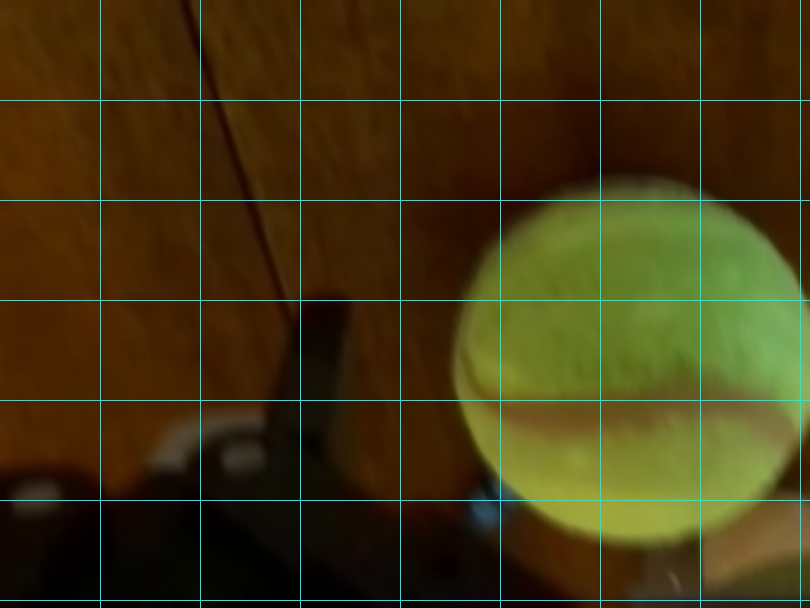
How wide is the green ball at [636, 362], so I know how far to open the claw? 61 millimeters
